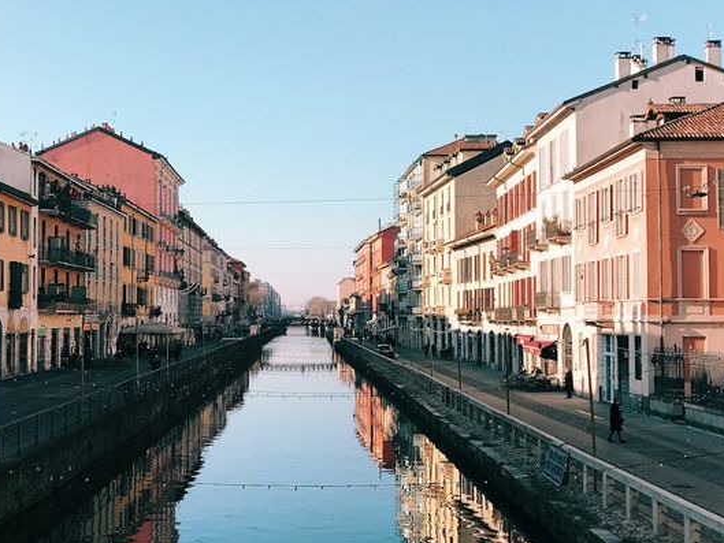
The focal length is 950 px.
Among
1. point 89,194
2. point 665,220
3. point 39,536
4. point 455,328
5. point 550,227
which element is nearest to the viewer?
point 39,536

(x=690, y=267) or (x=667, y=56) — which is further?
(x=667, y=56)

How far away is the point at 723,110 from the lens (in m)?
38.6

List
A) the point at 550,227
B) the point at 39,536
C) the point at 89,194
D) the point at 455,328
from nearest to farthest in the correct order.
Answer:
the point at 39,536
the point at 550,227
the point at 89,194
the point at 455,328

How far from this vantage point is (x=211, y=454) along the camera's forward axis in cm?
3749

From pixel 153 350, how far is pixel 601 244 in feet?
105

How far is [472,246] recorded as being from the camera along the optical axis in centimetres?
7408

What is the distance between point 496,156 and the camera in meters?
78.5

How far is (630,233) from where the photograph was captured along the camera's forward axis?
127 ft

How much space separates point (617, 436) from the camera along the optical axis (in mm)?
28470

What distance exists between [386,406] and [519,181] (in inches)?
639

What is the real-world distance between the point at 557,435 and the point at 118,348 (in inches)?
1624

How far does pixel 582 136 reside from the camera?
151ft

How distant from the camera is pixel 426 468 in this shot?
33599 mm

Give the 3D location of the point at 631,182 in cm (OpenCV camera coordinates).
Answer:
(1044, -346, 3830)

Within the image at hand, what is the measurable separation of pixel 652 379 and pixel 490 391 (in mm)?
10039

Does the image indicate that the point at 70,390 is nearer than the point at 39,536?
No

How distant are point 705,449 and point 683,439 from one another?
2054 mm

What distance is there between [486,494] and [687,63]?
28.9 m

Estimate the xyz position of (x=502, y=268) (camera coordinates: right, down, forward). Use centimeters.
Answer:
(891, -17, 6184)

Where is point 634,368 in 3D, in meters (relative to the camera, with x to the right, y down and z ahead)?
(10.72, 3.86, 38.92)

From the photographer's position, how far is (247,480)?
31.4 meters

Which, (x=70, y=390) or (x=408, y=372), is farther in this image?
(x=408, y=372)
